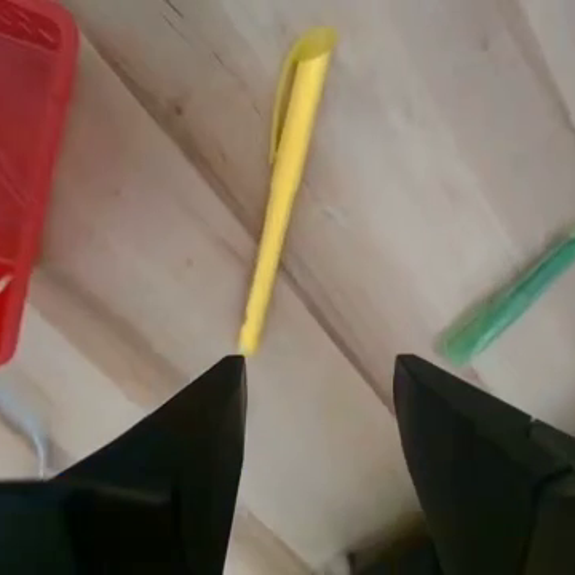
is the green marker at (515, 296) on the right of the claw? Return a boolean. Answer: True
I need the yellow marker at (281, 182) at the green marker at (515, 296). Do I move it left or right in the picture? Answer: Right
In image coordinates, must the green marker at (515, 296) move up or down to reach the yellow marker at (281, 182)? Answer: Up
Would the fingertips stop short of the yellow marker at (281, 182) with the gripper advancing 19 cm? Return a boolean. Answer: False
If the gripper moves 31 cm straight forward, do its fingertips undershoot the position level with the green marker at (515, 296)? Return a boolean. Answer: False
